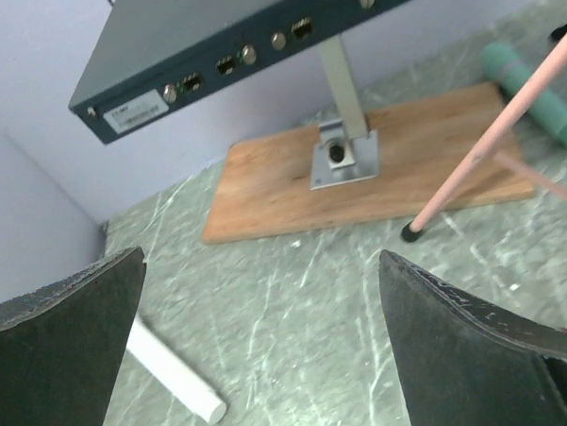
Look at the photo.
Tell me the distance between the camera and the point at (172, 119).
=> about 27.5 inches
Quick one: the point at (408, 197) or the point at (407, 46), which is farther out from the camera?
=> the point at (407, 46)
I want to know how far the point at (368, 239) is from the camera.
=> about 20.2 inches
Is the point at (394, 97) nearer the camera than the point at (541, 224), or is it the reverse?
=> the point at (541, 224)
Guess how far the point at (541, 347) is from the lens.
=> about 2.6 inches
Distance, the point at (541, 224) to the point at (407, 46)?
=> about 16.2 inches
